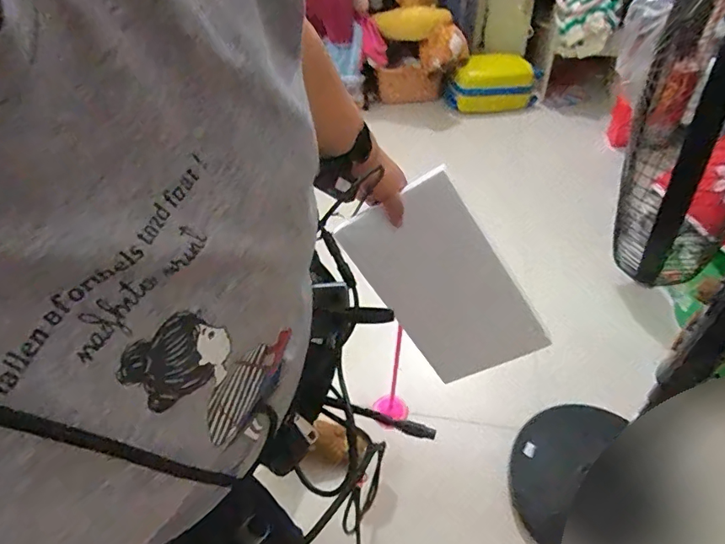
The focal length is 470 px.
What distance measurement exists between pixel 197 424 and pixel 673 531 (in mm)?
1387

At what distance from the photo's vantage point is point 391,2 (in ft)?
8.041

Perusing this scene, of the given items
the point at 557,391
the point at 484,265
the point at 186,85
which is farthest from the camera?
the point at 557,391

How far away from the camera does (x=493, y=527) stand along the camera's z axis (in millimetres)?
1188

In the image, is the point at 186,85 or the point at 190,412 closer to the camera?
the point at 186,85

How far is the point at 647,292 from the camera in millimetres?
1522

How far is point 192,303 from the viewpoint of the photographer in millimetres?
220

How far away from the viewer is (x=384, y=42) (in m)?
2.534

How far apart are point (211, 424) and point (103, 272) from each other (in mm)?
95

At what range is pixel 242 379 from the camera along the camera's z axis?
256mm

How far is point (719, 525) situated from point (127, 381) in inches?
56.82

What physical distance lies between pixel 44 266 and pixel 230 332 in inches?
3.42

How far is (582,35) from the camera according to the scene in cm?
228.4

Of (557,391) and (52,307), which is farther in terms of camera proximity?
(557,391)

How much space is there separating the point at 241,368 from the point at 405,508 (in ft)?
3.763

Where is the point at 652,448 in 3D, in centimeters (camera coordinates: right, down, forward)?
(81.6, 49.4, 131.1)

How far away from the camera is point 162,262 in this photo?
0.199m

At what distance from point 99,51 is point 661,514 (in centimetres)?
151.1

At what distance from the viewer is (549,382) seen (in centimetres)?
138.4

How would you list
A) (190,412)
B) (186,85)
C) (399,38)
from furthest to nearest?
(399,38) → (190,412) → (186,85)

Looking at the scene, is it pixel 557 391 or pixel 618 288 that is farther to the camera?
pixel 618 288

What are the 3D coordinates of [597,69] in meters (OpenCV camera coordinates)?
(1.151, -0.992, 2.251)

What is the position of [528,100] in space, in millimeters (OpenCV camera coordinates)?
(892, -921, 2488)
